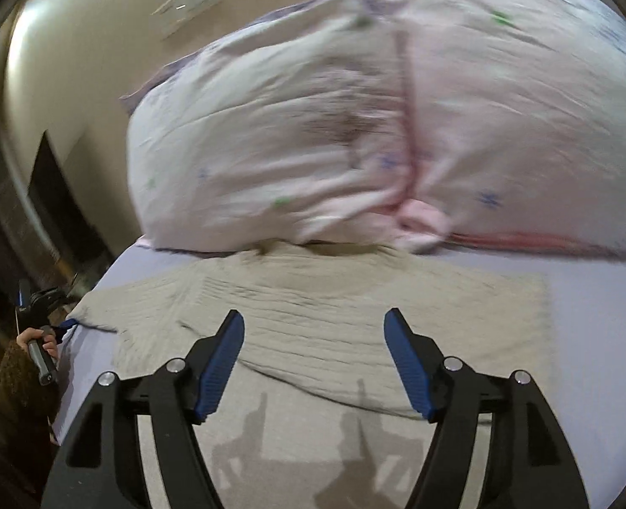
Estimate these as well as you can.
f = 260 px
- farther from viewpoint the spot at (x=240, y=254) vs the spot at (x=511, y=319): The spot at (x=240, y=254)
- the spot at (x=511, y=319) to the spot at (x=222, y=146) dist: 34 cm
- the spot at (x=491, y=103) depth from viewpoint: 16 cm
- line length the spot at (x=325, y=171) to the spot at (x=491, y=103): 18 cm
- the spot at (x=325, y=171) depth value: 26 cm
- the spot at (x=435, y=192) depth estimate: 24 cm
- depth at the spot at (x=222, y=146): 26 cm
